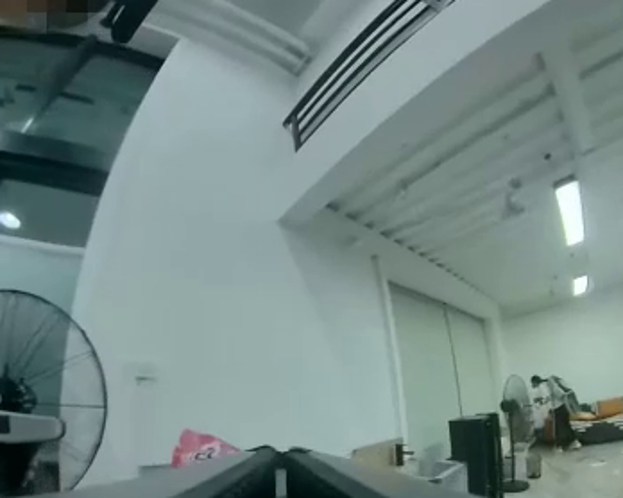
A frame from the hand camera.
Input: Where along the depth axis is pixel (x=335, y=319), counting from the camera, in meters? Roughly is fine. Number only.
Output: 2.06
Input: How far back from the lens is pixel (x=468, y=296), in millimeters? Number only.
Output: 4383
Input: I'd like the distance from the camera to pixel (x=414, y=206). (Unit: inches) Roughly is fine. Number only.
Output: 99
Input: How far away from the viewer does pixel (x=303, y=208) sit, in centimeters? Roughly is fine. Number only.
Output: 204
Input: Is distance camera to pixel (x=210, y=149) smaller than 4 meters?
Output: yep
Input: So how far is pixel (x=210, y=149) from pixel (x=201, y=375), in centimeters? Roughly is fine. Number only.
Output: 168
